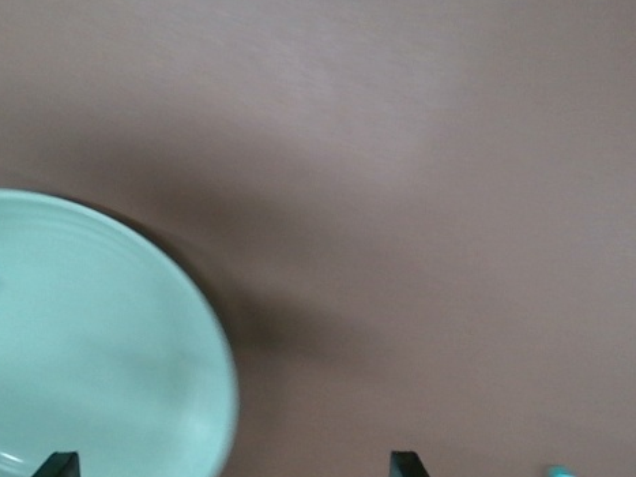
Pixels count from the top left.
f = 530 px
(1) How far forward along the gripper's axis does the green plate near [85, 346] sit relative to the gripper's fingertips? Report lengths in cm.
Solution: 10.4
(2) how much to move the arm left or right and up or down so it lines up with the green plate near [85, 346]
Report lengths in cm. Positive means left and down.
Solution: 8.4, -1.1
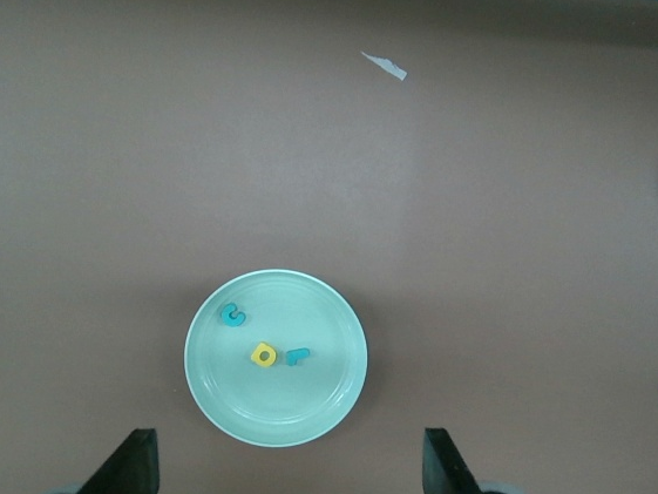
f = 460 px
(3) How far forward along the gripper's axis does the green plate near [282, 405] sit relative to the gripper's fingertips? Report lengths in cm.
Solution: 34.5
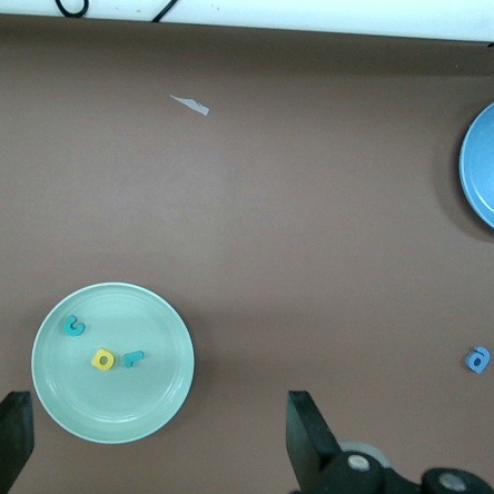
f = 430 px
(4) How far forward along the gripper's axis does the green plate near [121, 404] sit relative to the gripper's fingertips? Report lengths in cm.
Solution: 36.8
